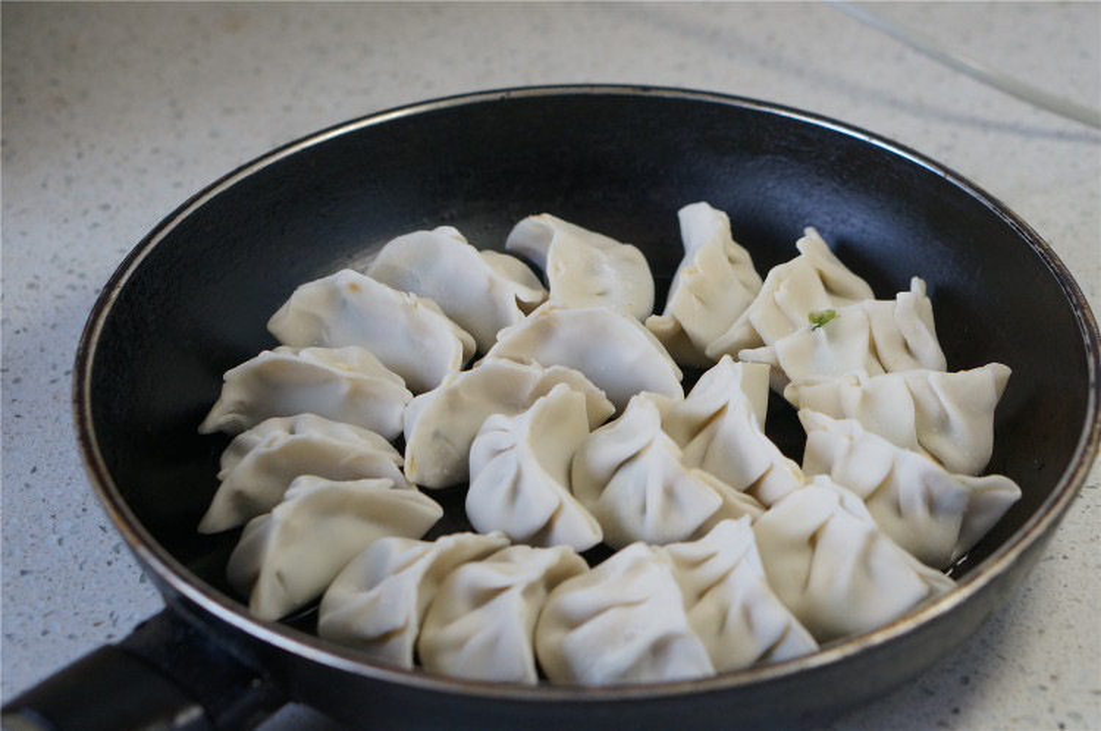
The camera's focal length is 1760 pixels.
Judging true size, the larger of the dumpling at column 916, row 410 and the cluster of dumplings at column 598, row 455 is the cluster of dumplings.
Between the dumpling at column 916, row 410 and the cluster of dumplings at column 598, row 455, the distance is 0.103 m.
